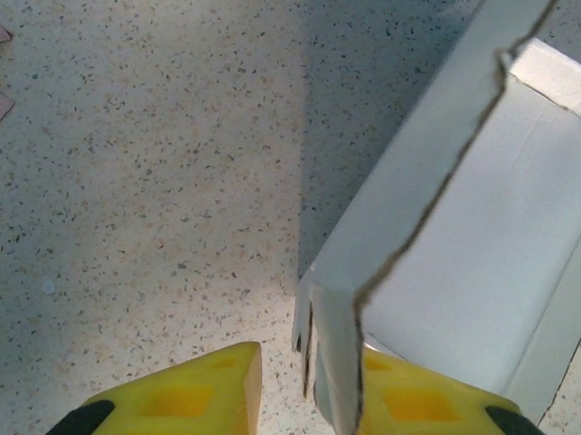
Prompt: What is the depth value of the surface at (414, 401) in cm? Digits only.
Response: 7

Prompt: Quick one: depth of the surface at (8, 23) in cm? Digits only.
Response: 23

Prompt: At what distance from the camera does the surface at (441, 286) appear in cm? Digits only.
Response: 23

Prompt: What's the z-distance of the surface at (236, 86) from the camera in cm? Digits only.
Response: 24

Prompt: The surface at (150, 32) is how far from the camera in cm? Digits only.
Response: 24

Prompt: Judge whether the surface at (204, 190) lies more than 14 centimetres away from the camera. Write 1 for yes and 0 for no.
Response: 1

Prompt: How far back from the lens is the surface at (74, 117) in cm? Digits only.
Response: 23

